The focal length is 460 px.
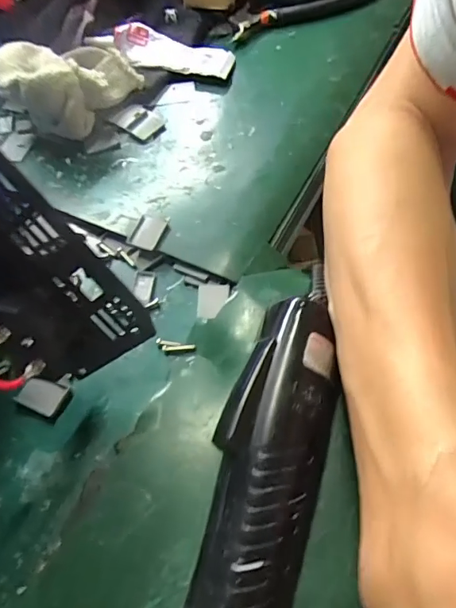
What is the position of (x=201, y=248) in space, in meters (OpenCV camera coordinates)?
(-0.016, -0.033, 0.276)

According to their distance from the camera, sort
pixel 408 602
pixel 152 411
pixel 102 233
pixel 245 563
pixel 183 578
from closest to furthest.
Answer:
pixel 408 602, pixel 245 563, pixel 183 578, pixel 152 411, pixel 102 233

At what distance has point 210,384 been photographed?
0.781 feet

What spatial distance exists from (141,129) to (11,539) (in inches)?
10.54

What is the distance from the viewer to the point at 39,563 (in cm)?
19.8

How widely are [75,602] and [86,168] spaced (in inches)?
10.01

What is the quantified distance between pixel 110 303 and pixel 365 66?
0.288 metres

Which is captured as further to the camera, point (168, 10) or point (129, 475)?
point (168, 10)

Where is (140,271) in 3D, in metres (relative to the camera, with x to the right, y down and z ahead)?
(-0.052, -0.019, 0.277)

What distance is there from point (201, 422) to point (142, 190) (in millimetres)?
158

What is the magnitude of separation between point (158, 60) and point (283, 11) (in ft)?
0.384

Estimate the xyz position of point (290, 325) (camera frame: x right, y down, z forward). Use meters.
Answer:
(0.028, 0.010, 0.207)

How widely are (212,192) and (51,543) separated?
21.5 centimetres

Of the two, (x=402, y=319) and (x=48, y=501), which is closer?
(x=402, y=319)

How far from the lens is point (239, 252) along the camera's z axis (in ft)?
0.897

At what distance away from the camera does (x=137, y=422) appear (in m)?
0.230

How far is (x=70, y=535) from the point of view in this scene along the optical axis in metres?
0.203

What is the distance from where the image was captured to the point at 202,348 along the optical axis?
0.249 m

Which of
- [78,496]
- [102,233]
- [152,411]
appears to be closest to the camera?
[78,496]

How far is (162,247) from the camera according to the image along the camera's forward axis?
277 millimetres

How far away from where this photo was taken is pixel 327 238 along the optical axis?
0.756 feet

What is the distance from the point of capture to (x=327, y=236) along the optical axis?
232 mm
